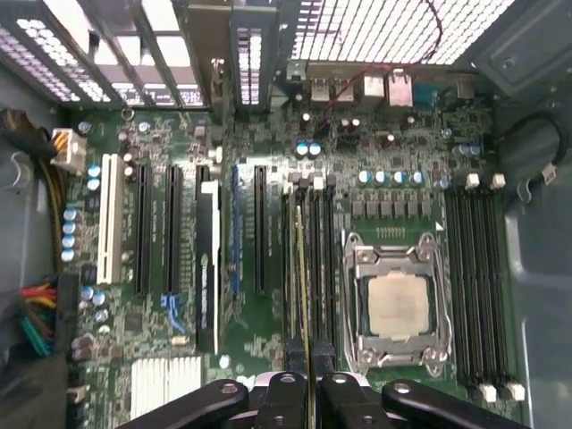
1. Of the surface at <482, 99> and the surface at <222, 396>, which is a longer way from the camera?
surface at <482, 99>
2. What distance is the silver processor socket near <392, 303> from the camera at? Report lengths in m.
0.248
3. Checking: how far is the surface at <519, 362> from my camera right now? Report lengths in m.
0.253
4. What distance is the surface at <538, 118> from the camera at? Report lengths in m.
0.233
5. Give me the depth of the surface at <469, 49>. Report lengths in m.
0.224
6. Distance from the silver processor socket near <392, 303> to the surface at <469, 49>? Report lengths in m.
0.175
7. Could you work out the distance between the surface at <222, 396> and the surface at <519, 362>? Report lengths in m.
0.247
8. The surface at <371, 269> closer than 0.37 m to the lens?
Yes.
